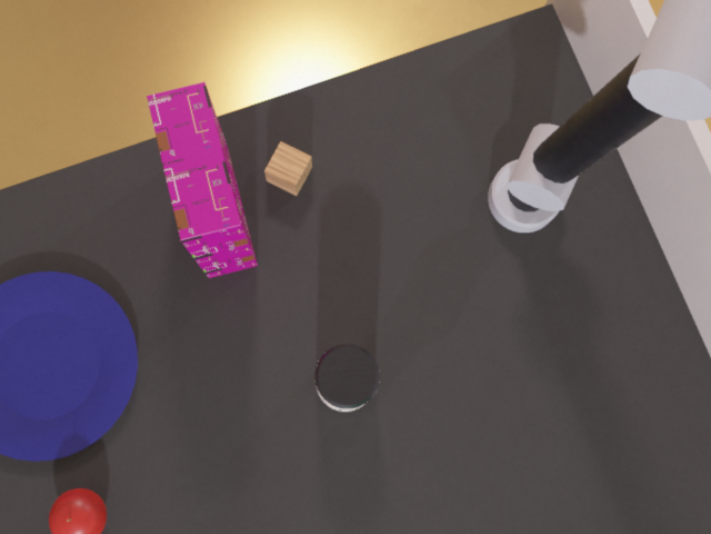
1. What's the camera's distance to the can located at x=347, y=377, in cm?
95.8 cm
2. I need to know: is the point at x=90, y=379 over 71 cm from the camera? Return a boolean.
true
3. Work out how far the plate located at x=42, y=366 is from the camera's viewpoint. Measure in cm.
105.2 cm
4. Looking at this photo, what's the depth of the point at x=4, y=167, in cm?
198.1 cm
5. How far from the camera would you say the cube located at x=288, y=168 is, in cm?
107.2 cm
